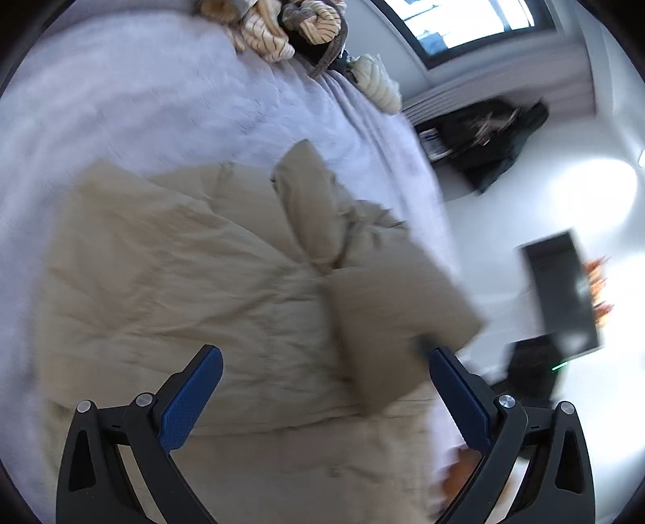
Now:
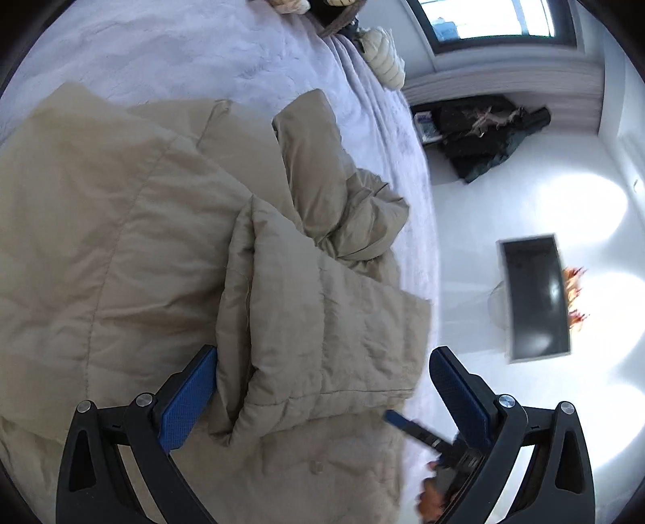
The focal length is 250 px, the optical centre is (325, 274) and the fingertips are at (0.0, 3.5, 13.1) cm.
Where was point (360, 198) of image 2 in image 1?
[356, 229]
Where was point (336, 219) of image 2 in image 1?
[337, 250]
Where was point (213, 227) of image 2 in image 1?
[231, 266]
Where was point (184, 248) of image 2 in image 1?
[208, 283]
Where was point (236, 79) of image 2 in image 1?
[237, 137]
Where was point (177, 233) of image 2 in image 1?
[203, 273]
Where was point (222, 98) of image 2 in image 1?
[226, 160]
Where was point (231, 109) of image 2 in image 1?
[234, 171]
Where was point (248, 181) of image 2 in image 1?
[254, 228]
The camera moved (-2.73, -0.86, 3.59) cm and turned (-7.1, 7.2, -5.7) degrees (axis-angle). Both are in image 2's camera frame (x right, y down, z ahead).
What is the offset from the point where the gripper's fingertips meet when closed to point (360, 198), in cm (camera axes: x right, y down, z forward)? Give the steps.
Match in image 1: (356, 229)
Lens distortion: small
Corrected for the turn = (356, 229) rotated by (7.1, -7.2, 5.7) degrees = (331, 199)
Shift in x = 331 - 360 = -29 px
Pixels from centre = 331 - 325 = 6 px
Depth = (focal length · move right - pixels from centre · move ahead) / shift = (250 · (-2.73) - 6 · 3.59) / (-29) = (-682.5 - 21.54) / (-29) = -704.04 / (-29) = 24.3 cm
Right of the camera ≈ 3.6 cm
Down from the camera ≈ -7.7 cm
Offset = (right, down, depth) - fingertips = (3.6, -7.7, 24.3) - (0.0, 3.5, 13.1) = (3.6, -11.2, 11.2) cm
Would the fingertips close on that exact spot? no
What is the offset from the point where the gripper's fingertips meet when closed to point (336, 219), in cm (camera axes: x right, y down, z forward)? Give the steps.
Match in image 1: (337, 250)
Lens distortion: small
Corrected for the turn = (337, 250) rotated by (7.1, -7.2, 5.7) degrees = (309, 218)
Shift in x = 309 - 336 = -27 px
Pixels from centre = 309 - 325 = -16 px
Depth = (focal length · move right - pixels from centre · move ahead) / shift = (250 · (-2.73) - (-16) · 3.59) / (-27) = (-682.5 - (-57.44)) / (-27) = -625.06 / (-27) = 23.2 cm
Right of the camera = (x - centre x) · depth / focal length = (336 - 325) · 23.2 / 250 = 1.0 cm
Down from the camera = (y - centre y) · depth / focal length = (219 - 274) · 23.2 / 250 = -5.1 cm
Offset = (right, down, depth) - fingertips = (1.0, -5.1, 23.2) - (0.0, 3.5, 13.1) = (1.0, -8.6, 10.1) cm
Would the fingertips close on that exact spot? no
